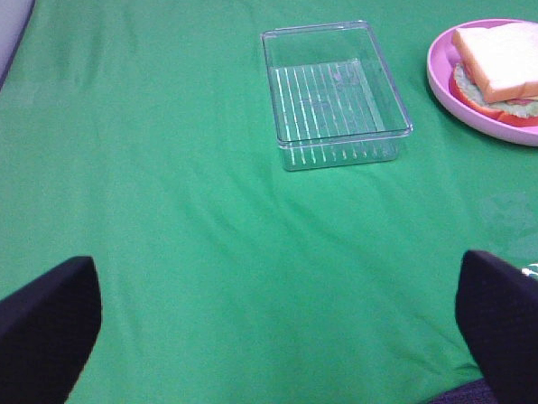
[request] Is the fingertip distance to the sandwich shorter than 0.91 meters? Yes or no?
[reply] Yes.
